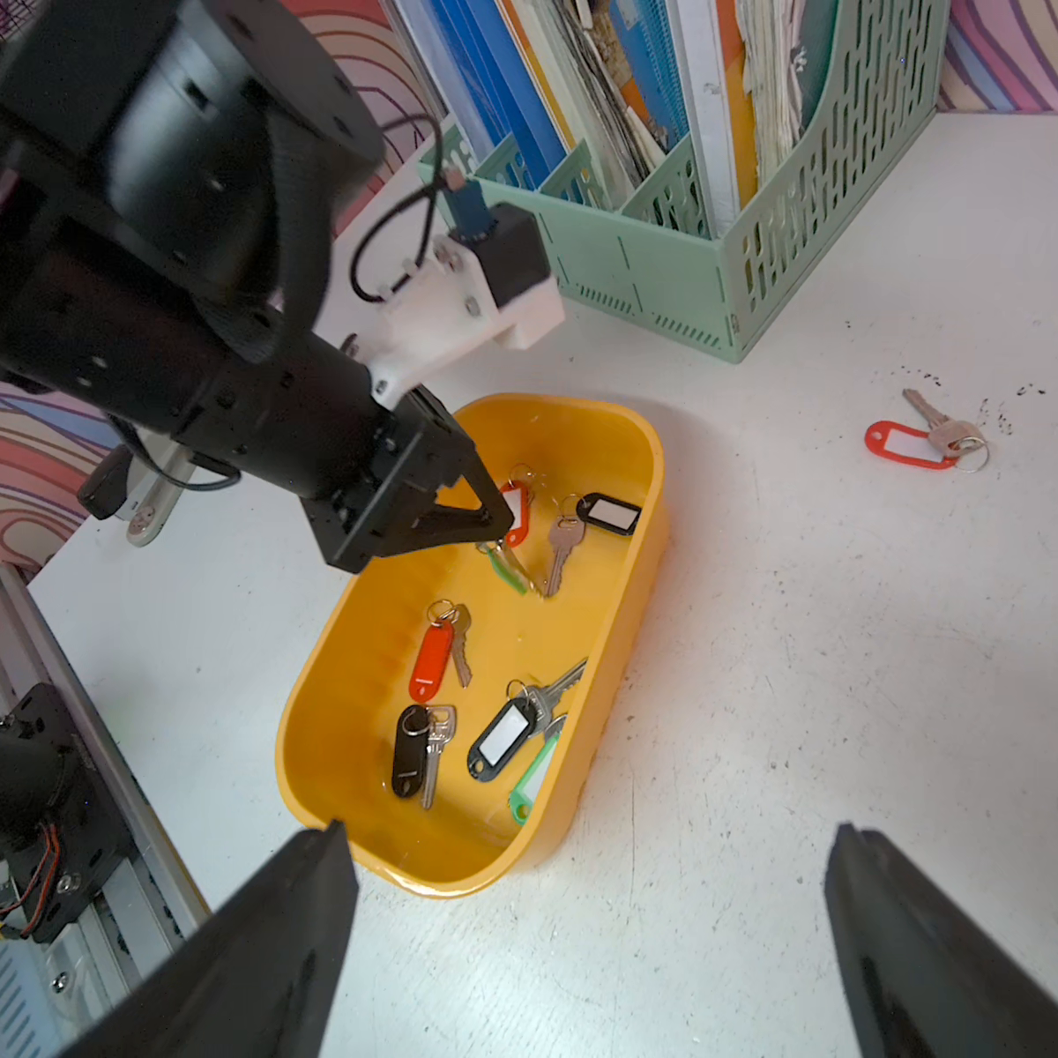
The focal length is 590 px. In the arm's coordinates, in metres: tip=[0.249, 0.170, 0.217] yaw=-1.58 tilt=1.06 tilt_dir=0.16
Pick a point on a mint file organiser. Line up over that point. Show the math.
Mint file organiser: pixel (697, 273)
Going straight down, the gripper lands at: (741, 913)
Offset right in the image ≈ 0.020 m, after correcting for the viewing angle (in raw pixels, the point is left of the landing spot)
Offset up in the image ≈ 0.310 m
Image right, in the arm's axes = (cos(yaw), sin(yaw)) = (cos(-1.58), sin(-1.58)) = (-0.009, -1.000)
Image up, in the arm's axes = (-sin(yaw), cos(yaw)) = (1.000, -0.009)
Move = offset right × image right + offset up × image up = 0.020 × (-0.009, -1.000) + 0.310 × (1.000, -0.009) = (0.310, -0.023) m
Target = tip + move = (0.249, 0.170) + (0.310, -0.023) = (0.559, 0.147) m
Length of the move = √(0.310² + (-0.023)²) = 0.311 m
Lined up before the move (within 0.02 m)? 0.311 ≥ 0.02, so no
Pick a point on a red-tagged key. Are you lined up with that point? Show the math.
Red-tagged key: pixel (920, 440)
Going straight down, the gripper lands at: (741, 913)
Offset right in the image ≈ 0.128 m
Offset up in the image ≈ 0.213 m
Image right, in the arm's axes = (cos(yaw), sin(yaw)) = (cos(-1.58), sin(-1.58)) = (-0.009, -1.000)
Image up, in the arm's axes = (-sin(yaw), cos(yaw)) = (1.000, -0.009)
Move = offset right × image right + offset up × image up = 0.128 × (-0.009, -1.000) + 0.213 × (1.000, -0.009) = (0.212, -0.130) m
Target = tip + move = (0.249, 0.170) + (0.212, -0.130) = (0.461, 0.040) m
Length of the move = √(0.212² + (-0.130)²) = 0.249 m
Lined up (within 0.02 m)? 0.249 ≥ 0.02, so no
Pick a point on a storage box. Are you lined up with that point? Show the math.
Storage box: pixel (349, 726)
Going straight down, the gripper lands at: (741, 913)
Offset right in the image ≈ -0.214 m
Offset up in the image ≈ 0.088 m
Image right, in the arm's axes = (cos(yaw), sin(yaw)) = (cos(-1.58), sin(-1.58)) = (-0.009, -1.000)
Image up, in the arm's axes = (-sin(yaw), cos(yaw)) = (1.000, -0.009)
Move = offset right × image right + offset up × image up = -0.214 × (-0.009, -1.000) + 0.088 × (1.000, -0.009) = (0.090, 0.213) m
Target = tip + move = (0.249, 0.170) + (0.090, 0.213) = (0.339, 0.383) m
Length of the move = √(0.090² + 0.213²) = 0.231 m
Lined up (within 0.02 m)? 0.231 ≥ 0.02, so no
